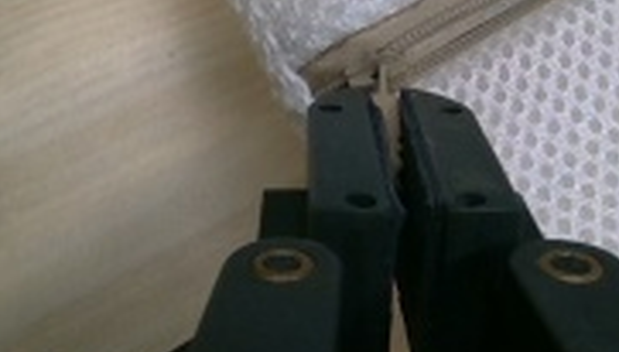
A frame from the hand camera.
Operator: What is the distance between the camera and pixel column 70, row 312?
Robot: 5.0 in.
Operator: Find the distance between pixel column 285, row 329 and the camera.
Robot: 2.6 in.
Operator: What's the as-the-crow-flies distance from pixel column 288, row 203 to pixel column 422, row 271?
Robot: 0.8 in.
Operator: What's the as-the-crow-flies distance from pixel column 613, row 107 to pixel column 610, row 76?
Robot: 0.3 in.
